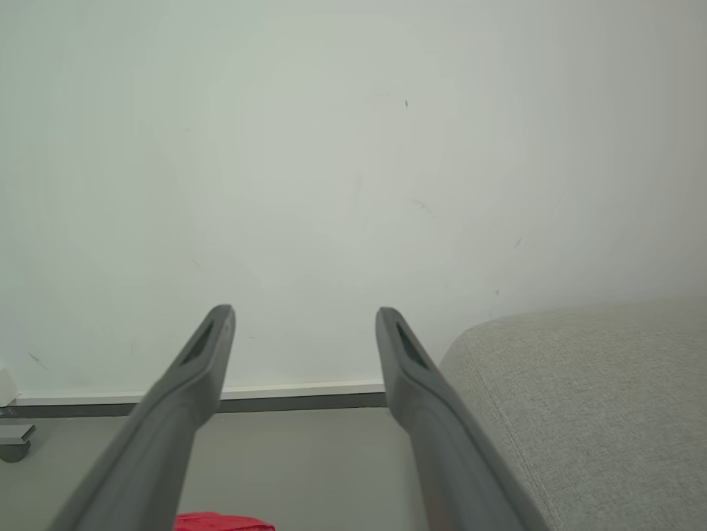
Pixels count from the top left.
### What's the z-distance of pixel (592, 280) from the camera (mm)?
Roughly 690 mm

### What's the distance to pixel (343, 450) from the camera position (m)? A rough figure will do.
Roughly 0.69 m

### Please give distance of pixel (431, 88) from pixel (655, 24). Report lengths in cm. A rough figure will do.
Roughly 31 cm

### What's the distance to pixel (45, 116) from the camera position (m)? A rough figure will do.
Roughly 0.57 m

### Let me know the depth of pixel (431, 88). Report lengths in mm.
Roughly 575 mm

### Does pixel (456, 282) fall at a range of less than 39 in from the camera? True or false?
True

